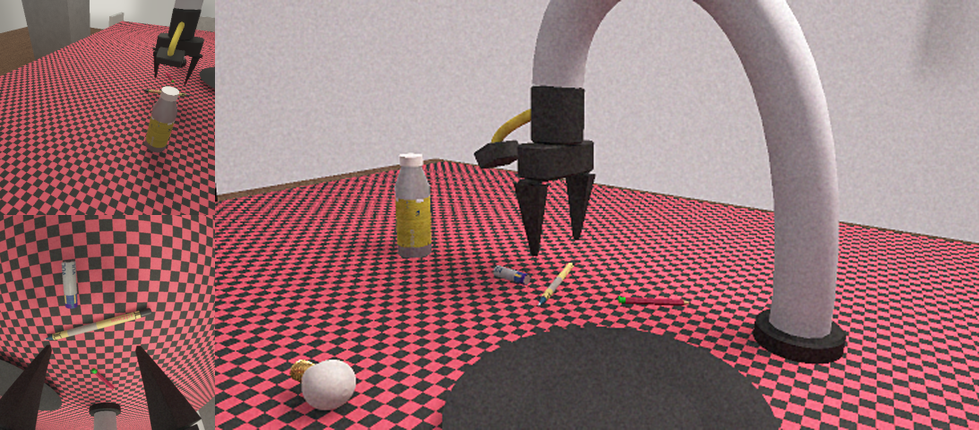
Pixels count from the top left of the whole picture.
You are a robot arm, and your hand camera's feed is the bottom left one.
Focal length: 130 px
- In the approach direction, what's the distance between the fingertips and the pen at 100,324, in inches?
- 1.6 inches
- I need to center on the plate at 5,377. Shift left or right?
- left
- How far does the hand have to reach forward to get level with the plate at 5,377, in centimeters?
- 5.6 centimeters
